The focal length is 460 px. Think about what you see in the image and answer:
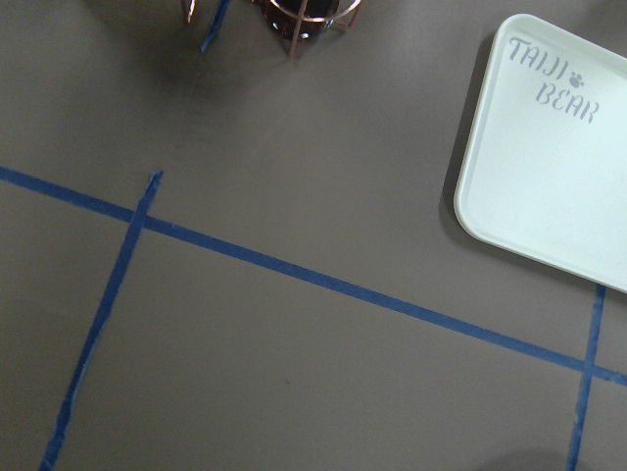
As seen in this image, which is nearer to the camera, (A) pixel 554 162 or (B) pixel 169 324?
(B) pixel 169 324

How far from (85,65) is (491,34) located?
35.7cm

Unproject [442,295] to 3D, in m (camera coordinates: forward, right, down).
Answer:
(0.384, 0.108, 0.049)

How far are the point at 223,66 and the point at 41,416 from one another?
0.977ft

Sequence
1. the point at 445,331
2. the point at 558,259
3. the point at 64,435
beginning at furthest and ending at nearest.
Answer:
the point at 558,259
the point at 445,331
the point at 64,435

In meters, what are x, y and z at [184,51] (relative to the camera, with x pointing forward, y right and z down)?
(0.373, -0.106, -0.153)

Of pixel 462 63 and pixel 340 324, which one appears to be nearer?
pixel 340 324

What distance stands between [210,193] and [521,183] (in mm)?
273

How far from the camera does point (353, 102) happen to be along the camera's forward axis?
1.290ft

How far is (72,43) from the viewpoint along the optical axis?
14.09 inches

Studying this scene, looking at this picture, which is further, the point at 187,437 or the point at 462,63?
the point at 462,63

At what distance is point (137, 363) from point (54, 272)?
0.297 ft

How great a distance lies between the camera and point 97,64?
14.15 inches

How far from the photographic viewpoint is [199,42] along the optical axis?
0.38 m

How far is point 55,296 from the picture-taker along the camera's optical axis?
1.088ft

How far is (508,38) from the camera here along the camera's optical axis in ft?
1.40

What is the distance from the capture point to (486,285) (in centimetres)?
39.2

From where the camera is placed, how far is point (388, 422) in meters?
0.36

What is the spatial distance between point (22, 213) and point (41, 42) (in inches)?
5.33

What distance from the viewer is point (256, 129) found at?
37.5cm

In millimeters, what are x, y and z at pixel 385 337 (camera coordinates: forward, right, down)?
(371, 58, 80)

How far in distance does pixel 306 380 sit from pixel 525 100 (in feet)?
1.05

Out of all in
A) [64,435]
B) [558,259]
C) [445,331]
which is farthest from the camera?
[558,259]
